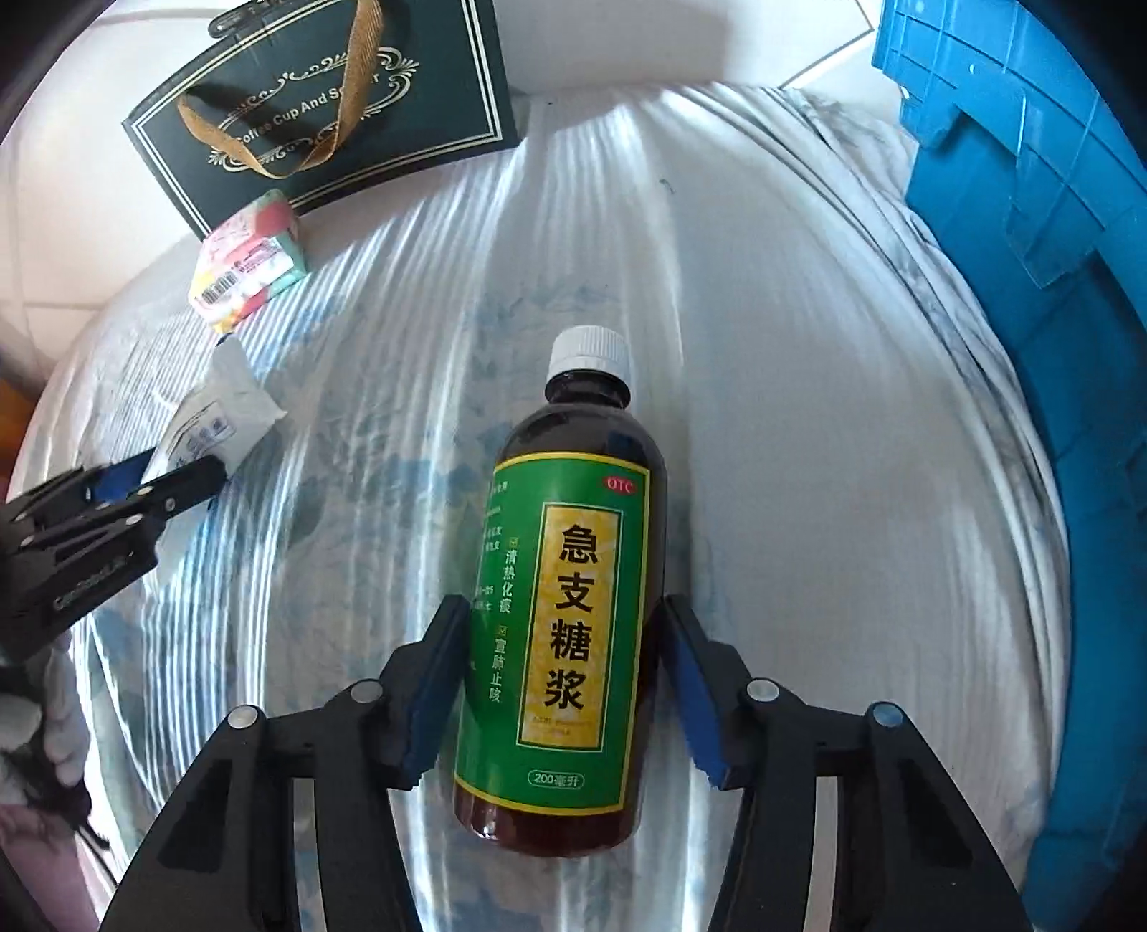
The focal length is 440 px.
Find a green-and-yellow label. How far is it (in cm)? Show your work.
Position in the image: (559, 593)
Opposite edges: (472, 623), (639, 641)
Apparent size = √((639 - 472)² + (641 - 623)²) = 168 px
Physical size ≈ 4.0 cm
Distance from the camera = focal length × physical size / apparent size = 440 × 4.0 / 168 = 10.5 cm
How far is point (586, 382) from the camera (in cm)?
12.9
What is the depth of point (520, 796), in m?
0.08
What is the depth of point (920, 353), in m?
0.16
